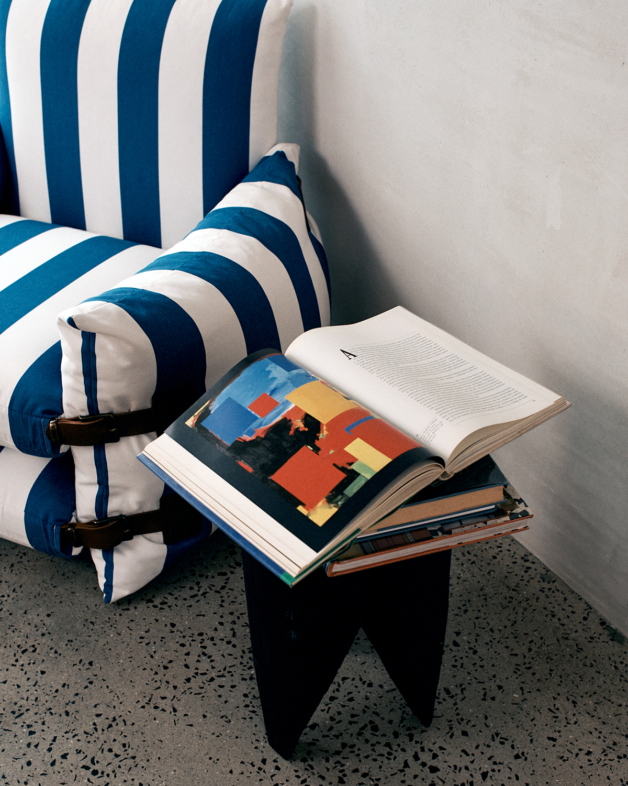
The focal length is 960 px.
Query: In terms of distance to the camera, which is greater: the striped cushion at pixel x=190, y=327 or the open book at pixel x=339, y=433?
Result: striped cushion
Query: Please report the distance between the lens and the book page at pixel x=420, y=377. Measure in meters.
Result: 1.122
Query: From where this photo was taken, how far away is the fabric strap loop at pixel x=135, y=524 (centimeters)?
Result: 136.0
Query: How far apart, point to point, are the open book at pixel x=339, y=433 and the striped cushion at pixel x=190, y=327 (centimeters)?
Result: 33.0
